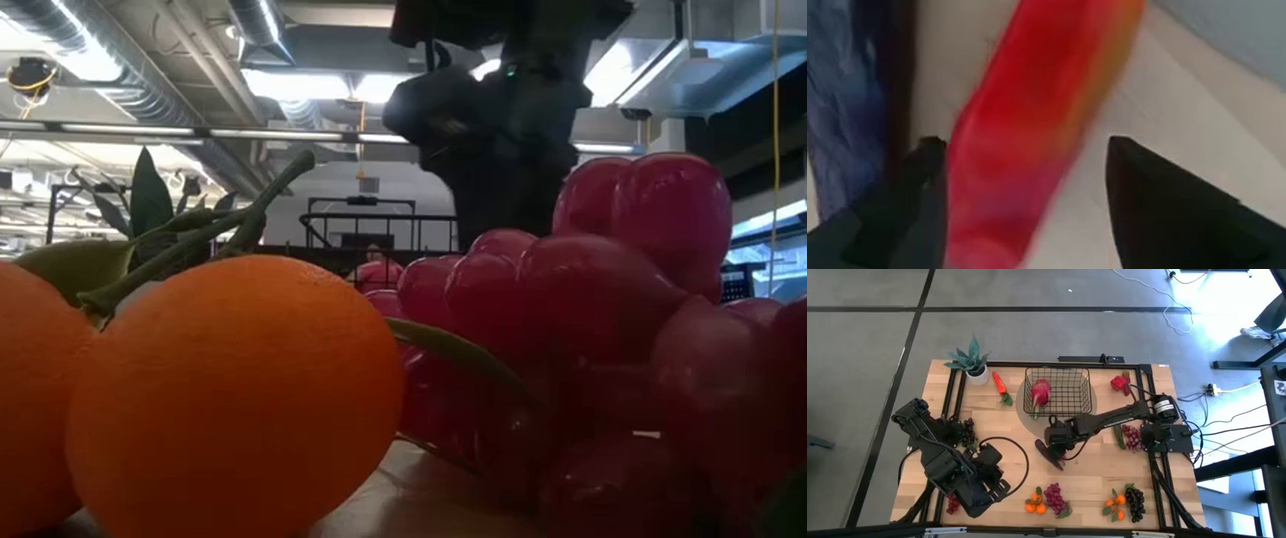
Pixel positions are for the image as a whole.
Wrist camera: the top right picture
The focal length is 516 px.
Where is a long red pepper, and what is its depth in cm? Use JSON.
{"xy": [1059, 59], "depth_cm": 12.3}
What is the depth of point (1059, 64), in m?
0.123
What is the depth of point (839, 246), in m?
0.062
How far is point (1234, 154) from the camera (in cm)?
14.8
